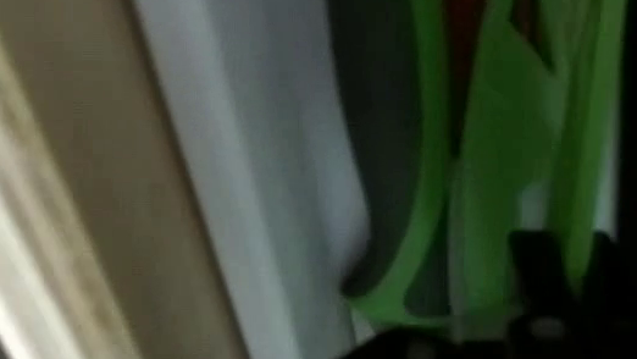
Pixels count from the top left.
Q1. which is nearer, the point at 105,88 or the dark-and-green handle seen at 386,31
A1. the point at 105,88

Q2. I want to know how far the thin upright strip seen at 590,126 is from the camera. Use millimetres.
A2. 146 millimetres

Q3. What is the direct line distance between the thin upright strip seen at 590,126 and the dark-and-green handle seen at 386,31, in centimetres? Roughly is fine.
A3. 4 centimetres

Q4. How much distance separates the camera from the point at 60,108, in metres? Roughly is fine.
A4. 0.08 metres

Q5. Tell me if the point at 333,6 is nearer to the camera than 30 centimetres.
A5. yes

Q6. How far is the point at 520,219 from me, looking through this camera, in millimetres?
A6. 167 millimetres

